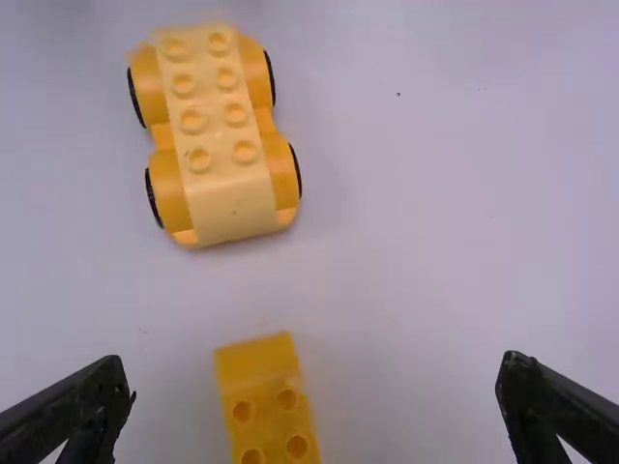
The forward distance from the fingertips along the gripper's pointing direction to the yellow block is 3 cm.
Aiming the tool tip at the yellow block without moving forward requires 2 cm to the left and 4 cm down.
